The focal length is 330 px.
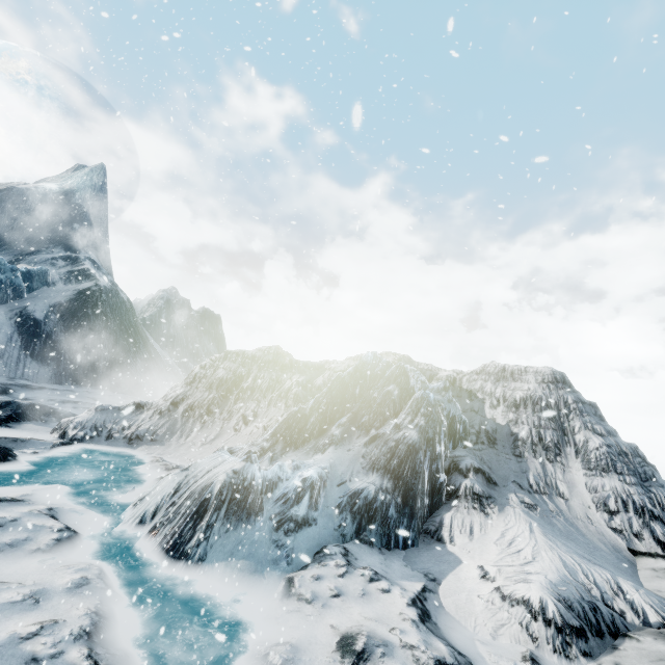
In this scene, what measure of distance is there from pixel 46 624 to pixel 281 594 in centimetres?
291

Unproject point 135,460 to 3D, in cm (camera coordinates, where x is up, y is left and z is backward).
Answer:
(-435, 668, -1128)

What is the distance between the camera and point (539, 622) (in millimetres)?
5074

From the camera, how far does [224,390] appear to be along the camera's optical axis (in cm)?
1538

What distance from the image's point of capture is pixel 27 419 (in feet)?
42.4

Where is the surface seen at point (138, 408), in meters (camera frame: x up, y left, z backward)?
(-3.30, 8.38, -14.38)

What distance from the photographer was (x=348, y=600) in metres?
5.06

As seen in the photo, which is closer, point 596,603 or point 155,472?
point 596,603

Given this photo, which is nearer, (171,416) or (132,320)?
(171,416)

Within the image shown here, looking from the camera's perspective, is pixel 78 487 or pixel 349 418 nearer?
pixel 78 487

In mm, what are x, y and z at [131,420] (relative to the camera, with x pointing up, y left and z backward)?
(-3602, 8248, -13641)

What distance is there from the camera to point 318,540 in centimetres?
661

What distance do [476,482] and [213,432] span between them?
32.6ft

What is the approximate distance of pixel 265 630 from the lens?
448cm

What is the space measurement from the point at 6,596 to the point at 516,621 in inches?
275

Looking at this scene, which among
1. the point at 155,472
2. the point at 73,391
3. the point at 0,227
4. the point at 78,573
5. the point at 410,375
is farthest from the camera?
the point at 0,227

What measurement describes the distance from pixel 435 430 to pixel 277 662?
24.1 ft

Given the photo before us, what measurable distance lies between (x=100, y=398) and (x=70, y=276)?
21.1 m

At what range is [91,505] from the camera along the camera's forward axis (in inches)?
291

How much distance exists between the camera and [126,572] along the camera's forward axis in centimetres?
547

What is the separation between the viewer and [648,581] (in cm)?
682

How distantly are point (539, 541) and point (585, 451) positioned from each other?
175 inches

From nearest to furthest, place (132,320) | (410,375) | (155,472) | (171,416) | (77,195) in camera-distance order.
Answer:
(155,472) → (410,375) → (171,416) → (132,320) → (77,195)
